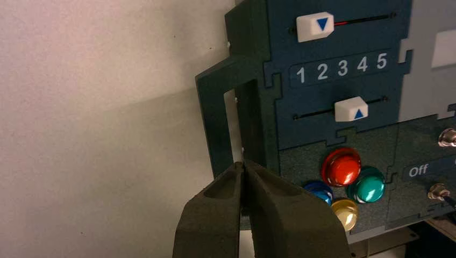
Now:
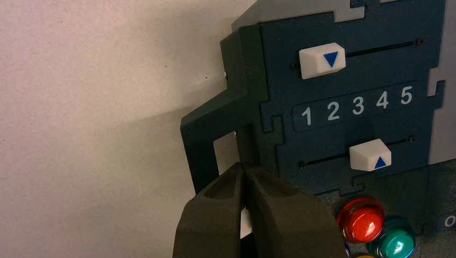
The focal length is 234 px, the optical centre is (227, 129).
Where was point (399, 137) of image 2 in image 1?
[375, 97]
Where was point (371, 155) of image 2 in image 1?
[352, 107]
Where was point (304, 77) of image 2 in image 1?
[299, 40]
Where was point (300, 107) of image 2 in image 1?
[296, 67]
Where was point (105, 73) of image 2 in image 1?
[119, 41]
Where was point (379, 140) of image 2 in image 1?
[359, 97]
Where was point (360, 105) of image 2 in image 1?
[344, 67]
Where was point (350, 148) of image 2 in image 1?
[335, 103]
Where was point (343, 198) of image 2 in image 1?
[328, 148]
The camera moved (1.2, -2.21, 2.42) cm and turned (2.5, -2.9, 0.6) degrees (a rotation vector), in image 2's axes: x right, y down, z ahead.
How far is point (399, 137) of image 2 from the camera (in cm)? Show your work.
Same point in image 1: (375, 97)
Lens distortion: small
Without the rotation = (375, 97) rotated by (-2.5, 2.9, -0.6) degrees = (391, 105)
Parallax in y = 105 - 137 = -32 px
Pixels from centre = 105 - 129 = -24 px
Depth = (focal length · move down - pixels from centre · move ahead) / parallax = (234 · (-2.21) - (-24) · 2.42) / (-32) = (-517.14 - (-58.08)) / (-32) = -459.06 / (-32) = 14.3 cm
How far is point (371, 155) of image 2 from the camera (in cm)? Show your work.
Same point in image 1: (352, 107)
Lens distortion: small
Without the rotation = (352, 107) rotated by (-2.5, 2.9, -0.6) degrees = (367, 115)
Parallax in y = 115 - 155 = -40 px
Pixels from centre = 115 - 129 = -14 px
Depth = (focal length · move down - pixels from centre · move ahead) / parallax = (234 · (-2.21) - (-14) · 2.42) / (-40) = (-517.14 - (-33.88)) / (-40) = -483.26 / (-40) = 12.1 cm
